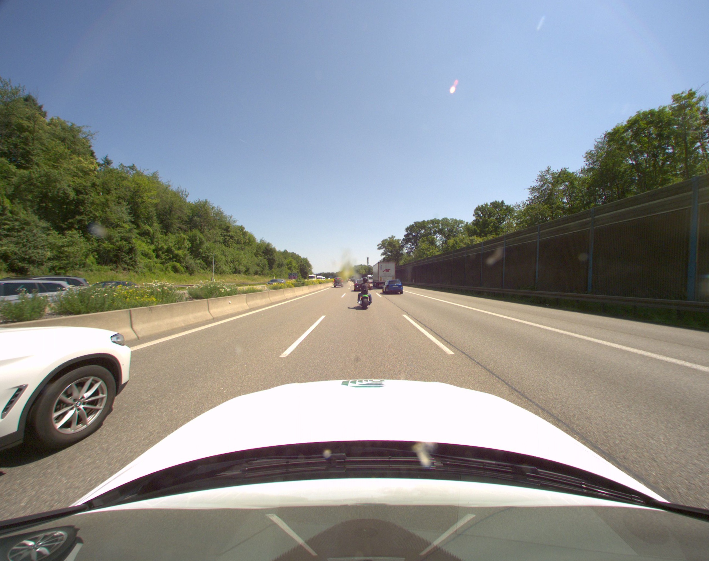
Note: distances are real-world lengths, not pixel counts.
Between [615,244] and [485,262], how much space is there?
495 inches

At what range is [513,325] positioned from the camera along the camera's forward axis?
27.5 ft

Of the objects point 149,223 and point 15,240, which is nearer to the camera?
point 15,240

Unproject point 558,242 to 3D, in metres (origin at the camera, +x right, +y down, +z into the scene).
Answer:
(11.71, -2.11, 15.61)

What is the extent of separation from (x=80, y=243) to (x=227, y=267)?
30312 mm

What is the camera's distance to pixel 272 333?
7648mm

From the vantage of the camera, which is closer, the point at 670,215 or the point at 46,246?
the point at 670,215

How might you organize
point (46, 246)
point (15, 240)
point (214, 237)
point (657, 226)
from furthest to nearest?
point (214, 237)
point (46, 246)
point (15, 240)
point (657, 226)

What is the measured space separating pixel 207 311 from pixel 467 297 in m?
17.3

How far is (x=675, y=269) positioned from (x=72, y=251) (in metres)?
47.8

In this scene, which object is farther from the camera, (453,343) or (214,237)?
(214,237)

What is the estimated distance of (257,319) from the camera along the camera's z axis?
34.8ft

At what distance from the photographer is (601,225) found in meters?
12.9

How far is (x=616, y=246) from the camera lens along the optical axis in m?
12.1

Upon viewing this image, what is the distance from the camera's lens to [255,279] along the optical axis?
7617cm

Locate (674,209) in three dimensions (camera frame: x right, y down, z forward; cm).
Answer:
(1176, -254, 992)

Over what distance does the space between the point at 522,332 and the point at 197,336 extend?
9.02m

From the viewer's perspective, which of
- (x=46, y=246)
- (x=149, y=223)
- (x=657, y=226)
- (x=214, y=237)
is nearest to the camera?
(x=657, y=226)

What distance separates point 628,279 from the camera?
11455mm

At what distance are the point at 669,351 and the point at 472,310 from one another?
7164mm

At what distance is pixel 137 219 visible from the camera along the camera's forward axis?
48.7 metres

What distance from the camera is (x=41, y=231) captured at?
1098 inches

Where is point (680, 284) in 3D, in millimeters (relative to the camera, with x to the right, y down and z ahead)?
(11668, 186, 9625)
